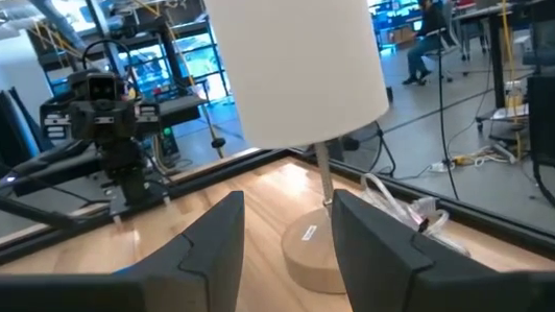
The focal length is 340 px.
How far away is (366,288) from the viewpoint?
3.25 inches

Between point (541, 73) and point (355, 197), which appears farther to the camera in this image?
point (541, 73)

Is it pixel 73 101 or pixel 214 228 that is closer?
pixel 214 228

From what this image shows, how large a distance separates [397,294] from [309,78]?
9.57 inches

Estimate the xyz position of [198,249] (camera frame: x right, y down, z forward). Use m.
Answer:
(-0.016, 0.018, 0.066)

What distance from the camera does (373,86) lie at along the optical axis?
0.313m

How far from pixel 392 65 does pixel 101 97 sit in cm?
544.8

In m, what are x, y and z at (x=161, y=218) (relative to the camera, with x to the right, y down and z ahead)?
(-0.232, 0.124, 0.663)

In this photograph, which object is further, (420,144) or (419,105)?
(419,105)

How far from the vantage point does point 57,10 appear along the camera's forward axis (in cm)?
432.5

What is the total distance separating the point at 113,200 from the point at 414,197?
0.621 meters

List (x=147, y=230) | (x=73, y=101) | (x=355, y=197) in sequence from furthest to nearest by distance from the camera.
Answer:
(x=147, y=230)
(x=73, y=101)
(x=355, y=197)

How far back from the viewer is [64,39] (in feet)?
15.262

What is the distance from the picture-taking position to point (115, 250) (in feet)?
1.872

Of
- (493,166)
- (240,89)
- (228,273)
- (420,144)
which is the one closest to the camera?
(228,273)

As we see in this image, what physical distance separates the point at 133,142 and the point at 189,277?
0.683 meters

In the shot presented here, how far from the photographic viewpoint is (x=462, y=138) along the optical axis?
3.047 metres

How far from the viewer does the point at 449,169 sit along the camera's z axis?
2.399 metres

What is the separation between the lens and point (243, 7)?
28.9cm

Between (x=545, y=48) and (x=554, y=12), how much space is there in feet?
0.792

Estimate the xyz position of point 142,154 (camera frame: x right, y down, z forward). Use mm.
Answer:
(-286, -2, 698)

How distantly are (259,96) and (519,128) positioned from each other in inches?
112.40

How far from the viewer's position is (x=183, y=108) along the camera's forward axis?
1.279 m
